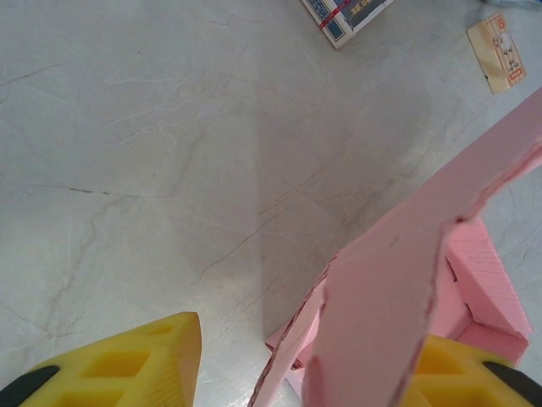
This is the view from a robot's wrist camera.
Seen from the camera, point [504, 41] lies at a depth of 0.274 m.
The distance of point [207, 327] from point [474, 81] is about 0.287 m.
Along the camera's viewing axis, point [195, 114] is 0.185 m out.
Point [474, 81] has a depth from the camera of 0.279 m.
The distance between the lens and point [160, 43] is 0.180 m.
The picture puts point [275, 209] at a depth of 0.200 m.
